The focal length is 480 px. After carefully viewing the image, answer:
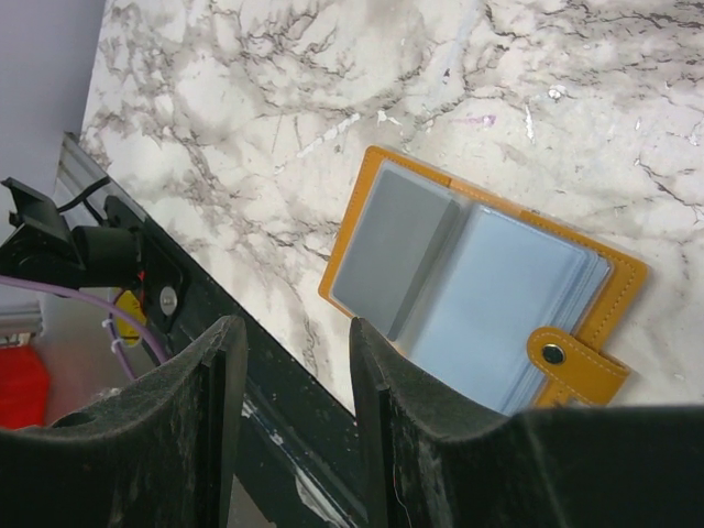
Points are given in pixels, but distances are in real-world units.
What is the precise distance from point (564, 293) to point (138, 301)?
1.393ft

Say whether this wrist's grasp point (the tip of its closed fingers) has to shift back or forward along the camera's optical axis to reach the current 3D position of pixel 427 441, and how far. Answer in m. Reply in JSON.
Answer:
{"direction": "back", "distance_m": 0.098}

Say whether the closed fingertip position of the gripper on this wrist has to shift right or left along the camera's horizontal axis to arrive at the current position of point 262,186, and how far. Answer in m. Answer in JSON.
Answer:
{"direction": "left", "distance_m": 0.052}

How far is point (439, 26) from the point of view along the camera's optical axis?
26.7 cm

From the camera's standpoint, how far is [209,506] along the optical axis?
0.317ft

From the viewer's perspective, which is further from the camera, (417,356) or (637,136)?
(417,356)

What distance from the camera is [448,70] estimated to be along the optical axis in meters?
0.264

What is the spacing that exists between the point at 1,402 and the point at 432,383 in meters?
0.770

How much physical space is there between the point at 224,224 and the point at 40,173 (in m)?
0.434

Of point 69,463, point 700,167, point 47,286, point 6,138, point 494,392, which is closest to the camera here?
point 69,463

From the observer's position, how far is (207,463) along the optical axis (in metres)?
0.095

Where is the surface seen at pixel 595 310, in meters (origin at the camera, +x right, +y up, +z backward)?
(0.102, -0.020, -0.209)

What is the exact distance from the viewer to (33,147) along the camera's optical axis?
62.8 cm

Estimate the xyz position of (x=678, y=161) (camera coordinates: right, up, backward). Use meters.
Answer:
(0.129, 0.041, -0.199)

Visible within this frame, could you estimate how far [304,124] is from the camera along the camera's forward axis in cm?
33.6

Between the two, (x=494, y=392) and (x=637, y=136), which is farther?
(x=494, y=392)

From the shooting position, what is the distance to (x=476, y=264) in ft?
0.789

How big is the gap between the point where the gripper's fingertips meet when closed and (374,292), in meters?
0.138

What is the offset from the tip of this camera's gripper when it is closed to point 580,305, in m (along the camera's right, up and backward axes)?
(0.115, 0.002, -0.064)

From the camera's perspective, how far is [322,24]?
0.325 m

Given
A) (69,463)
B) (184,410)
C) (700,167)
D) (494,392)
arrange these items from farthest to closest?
(494,392) > (700,167) > (184,410) > (69,463)

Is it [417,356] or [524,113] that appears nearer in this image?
[524,113]

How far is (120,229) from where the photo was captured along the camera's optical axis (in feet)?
1.559

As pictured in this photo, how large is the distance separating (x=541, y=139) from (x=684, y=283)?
0.086 metres

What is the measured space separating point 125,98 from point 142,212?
0.141 metres

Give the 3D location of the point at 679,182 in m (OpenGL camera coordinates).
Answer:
(0.129, 0.033, -0.199)

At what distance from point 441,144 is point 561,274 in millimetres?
97
